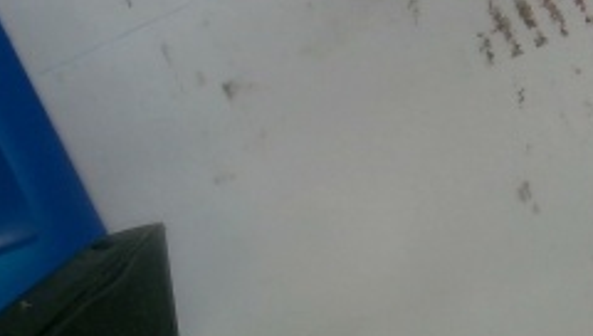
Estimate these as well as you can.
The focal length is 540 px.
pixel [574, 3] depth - 9 in
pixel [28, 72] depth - 10 in
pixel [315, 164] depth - 10 in
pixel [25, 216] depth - 9 in
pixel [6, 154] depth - 9 in
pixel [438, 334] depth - 10 in
